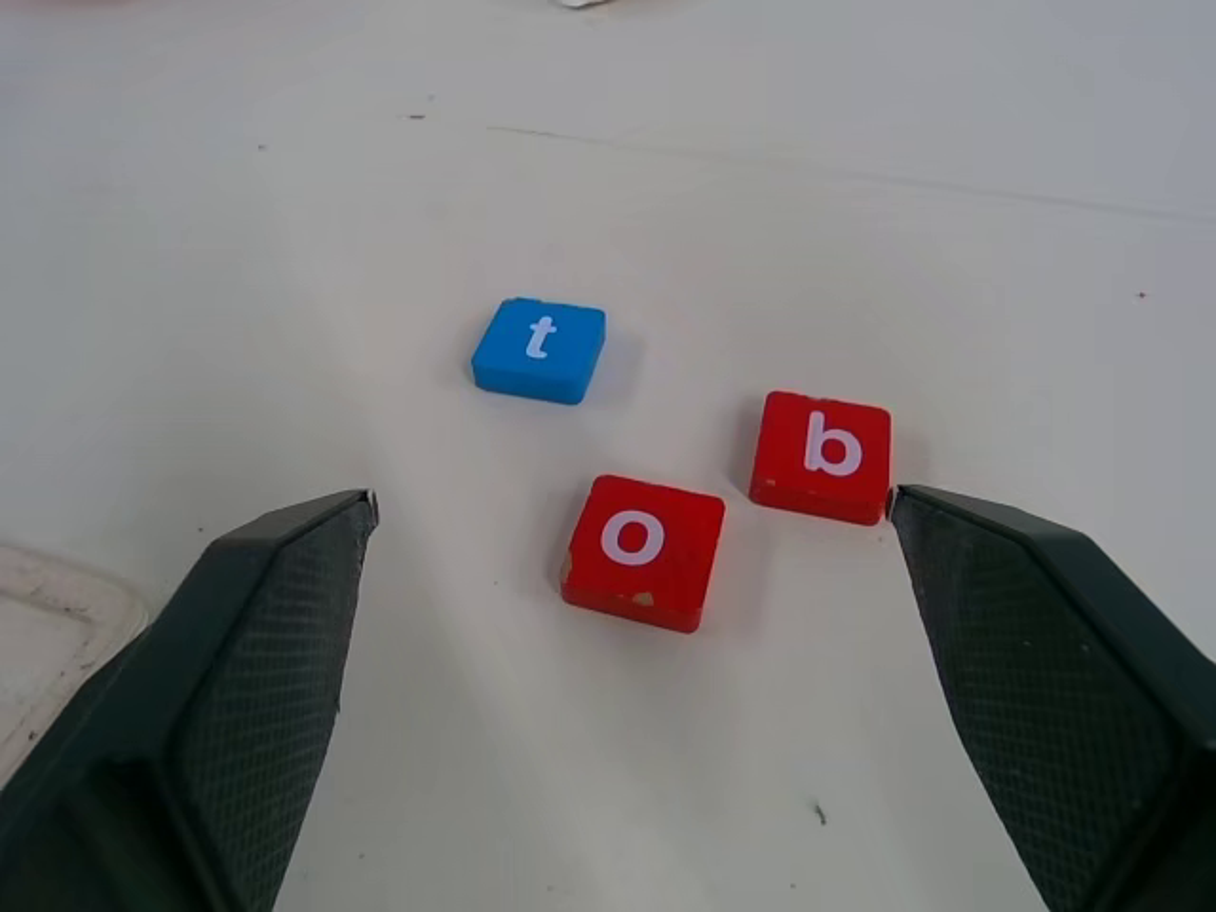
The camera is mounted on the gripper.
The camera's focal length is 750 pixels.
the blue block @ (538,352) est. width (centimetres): 3.1
